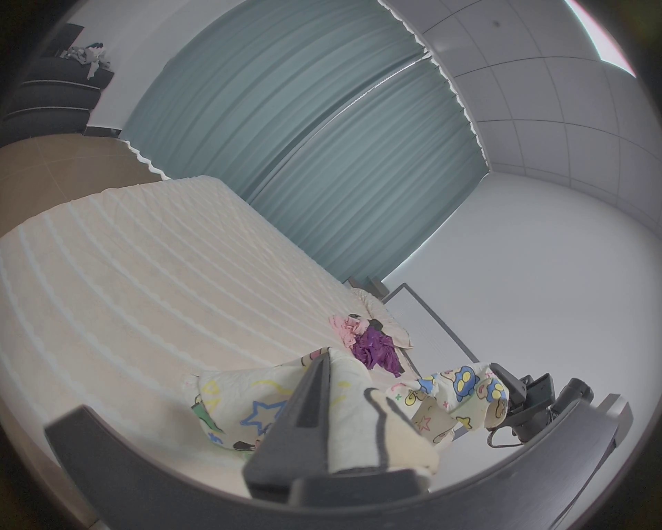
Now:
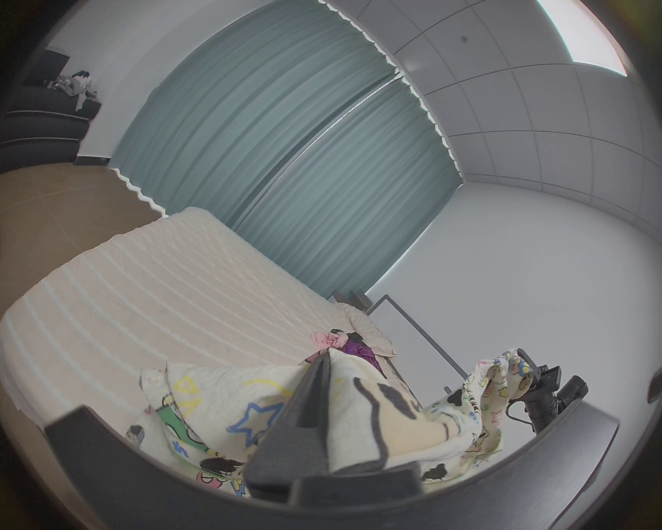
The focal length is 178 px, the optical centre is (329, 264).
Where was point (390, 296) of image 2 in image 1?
[408, 285]
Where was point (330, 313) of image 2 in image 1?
[346, 298]
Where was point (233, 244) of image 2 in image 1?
[247, 215]
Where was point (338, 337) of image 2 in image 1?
[358, 322]
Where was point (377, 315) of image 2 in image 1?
[394, 304]
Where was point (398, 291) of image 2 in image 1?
[417, 279]
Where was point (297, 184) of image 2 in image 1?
[318, 158]
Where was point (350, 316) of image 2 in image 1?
[367, 303]
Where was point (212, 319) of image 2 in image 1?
[216, 288]
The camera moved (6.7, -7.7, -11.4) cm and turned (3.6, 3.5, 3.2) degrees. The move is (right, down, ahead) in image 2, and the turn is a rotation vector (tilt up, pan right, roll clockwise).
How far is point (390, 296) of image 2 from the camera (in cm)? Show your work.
In image 1: (408, 285)
Lens distortion: small
Corrected for the turn = (408, 285) rotated by (-3.6, -3.5, -3.2) degrees = (397, 292)
Disparity in x = 397 − 390 = 7 px, too small to triangulate
Depth by eye ≈ 205.3 cm
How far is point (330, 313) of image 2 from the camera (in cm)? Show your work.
In image 1: (346, 298)
Lens distortion: small
Corrected for the turn = (346, 298) rotated by (-3.6, -3.5, -3.2) degrees = (337, 309)
Disparity in x = 337 − 330 = 7 px, too small to triangulate
Depth by eye ≈ 150.3 cm
